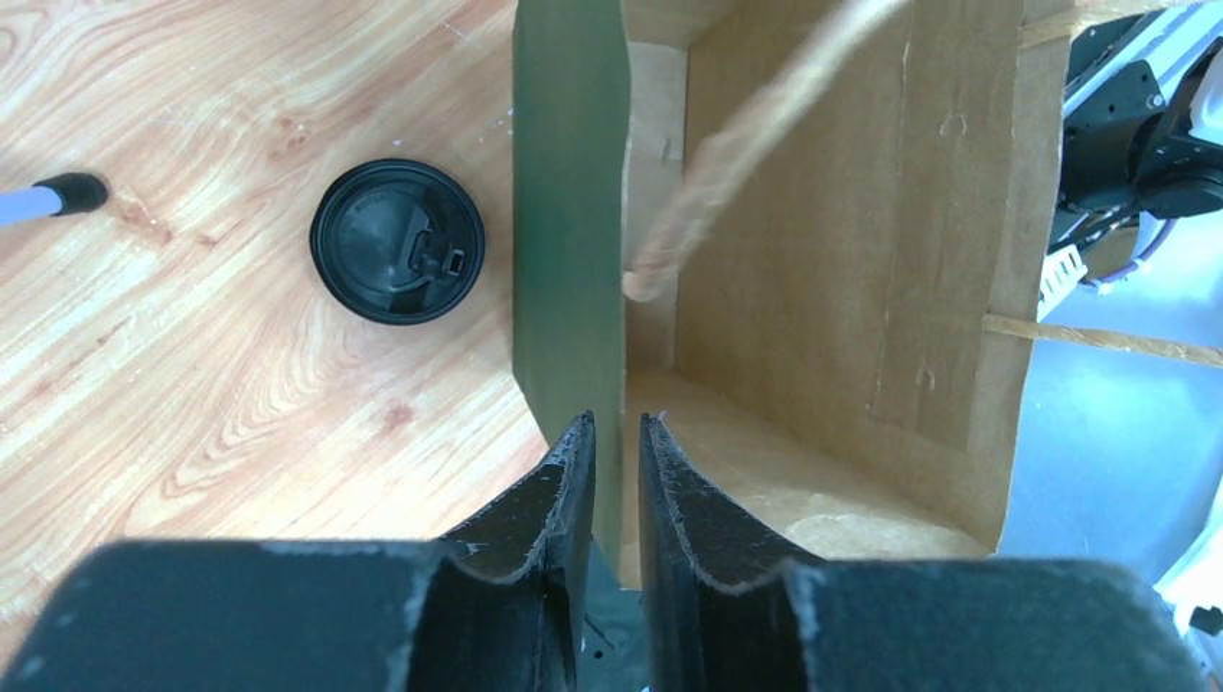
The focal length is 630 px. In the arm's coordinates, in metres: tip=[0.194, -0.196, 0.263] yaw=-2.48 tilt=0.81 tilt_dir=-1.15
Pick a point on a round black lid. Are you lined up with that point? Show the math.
Round black lid: at (397, 229)
Spot straight below the gripper: (579, 391)
Gap right in the image: about -0.069 m
Gap up in the image: about 0.061 m
Image right, in the arm's axes = (cos(yaw), sin(yaw)) = (cos(-2.48), sin(-2.48)) = (-0.789, -0.614)
Image up, in the arm's axes = (-sin(yaw), cos(yaw)) = (0.614, -0.789)
Move = gap right * image right + gap up * image up = -0.069 * (-0.789, -0.614) + 0.061 * (0.614, -0.789) = (0.092, -0.006) m
Target = tip + move = (0.194, -0.196) + (0.092, -0.006) = (0.286, -0.202) m
Distance to move = sqrt(0.092^2 + (-0.006)^2) = 0.092 m
Lined up (within 0.02 m)? 0.092 >= 0.02, so no
